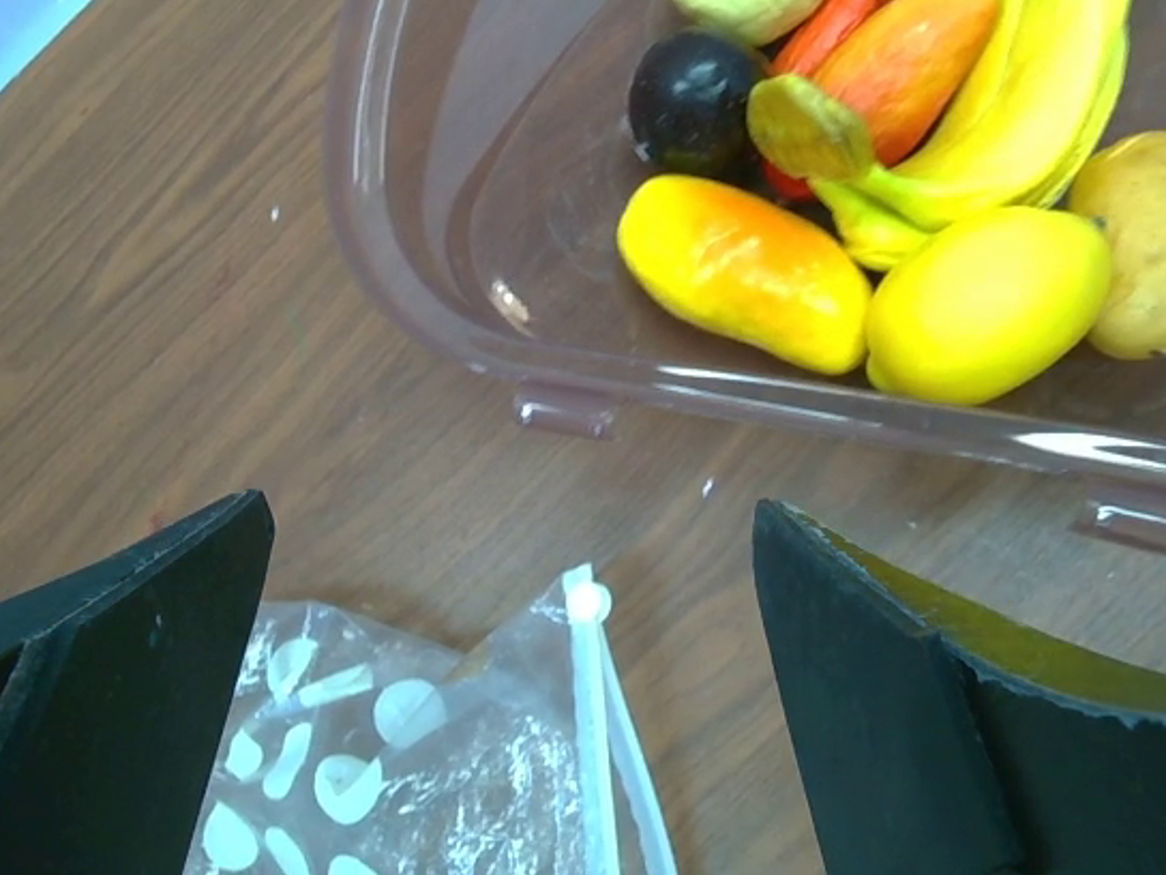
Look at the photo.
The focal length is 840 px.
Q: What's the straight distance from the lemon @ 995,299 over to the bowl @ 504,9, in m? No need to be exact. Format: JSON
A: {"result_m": 0.30}
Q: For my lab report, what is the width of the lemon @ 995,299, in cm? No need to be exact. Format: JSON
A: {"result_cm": 6}
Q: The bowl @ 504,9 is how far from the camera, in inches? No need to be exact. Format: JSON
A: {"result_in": 18}
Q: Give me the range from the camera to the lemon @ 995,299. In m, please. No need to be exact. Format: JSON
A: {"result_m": 0.28}
